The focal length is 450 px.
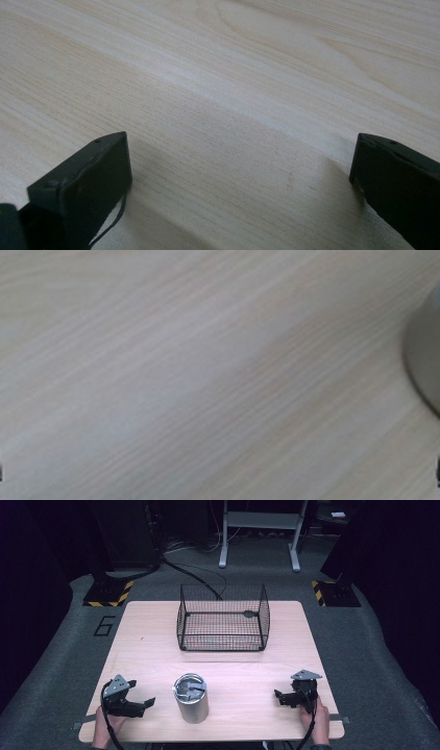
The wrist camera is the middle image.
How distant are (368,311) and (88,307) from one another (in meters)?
0.13

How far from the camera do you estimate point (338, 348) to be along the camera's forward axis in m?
0.20

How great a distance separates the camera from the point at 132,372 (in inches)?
7.12

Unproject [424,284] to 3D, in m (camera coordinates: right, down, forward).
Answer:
(0.101, -0.045, 0.234)

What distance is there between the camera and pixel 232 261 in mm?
225

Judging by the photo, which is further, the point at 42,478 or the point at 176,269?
the point at 176,269

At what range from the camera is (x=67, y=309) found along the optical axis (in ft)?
0.63

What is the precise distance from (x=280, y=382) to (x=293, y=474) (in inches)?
1.55

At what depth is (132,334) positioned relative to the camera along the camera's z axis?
19.1 centimetres

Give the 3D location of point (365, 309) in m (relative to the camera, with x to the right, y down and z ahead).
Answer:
(0.067, -0.031, 0.217)

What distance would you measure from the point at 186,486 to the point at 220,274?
0.11m

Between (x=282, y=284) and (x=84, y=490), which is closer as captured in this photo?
(x=84, y=490)

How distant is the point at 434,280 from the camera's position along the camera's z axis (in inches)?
9.36

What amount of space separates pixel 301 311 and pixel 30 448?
130mm

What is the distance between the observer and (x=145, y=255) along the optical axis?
0.22m

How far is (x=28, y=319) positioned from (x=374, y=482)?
151mm

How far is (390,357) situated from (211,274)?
0.09m

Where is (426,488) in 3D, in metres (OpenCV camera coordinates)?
(0.072, 0.040, 0.168)

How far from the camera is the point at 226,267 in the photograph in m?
0.22

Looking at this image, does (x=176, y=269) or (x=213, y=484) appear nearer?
(x=213, y=484)

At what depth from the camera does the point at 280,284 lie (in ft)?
0.72
